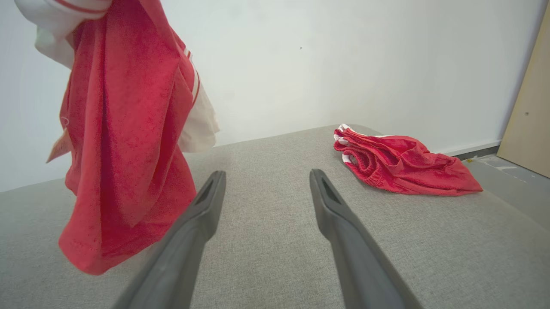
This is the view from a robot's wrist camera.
Say how much deeper the spot at pixel (55, 168) sits than the spot at pixel (328, 223).
=> 55.7 cm
How far from the camera would you say the spot at pixel (223, 243) is?
=> 24.7 cm
How far into the scene is the spot at pixel (503, 279), counting from the camera?
=> 19.0 cm
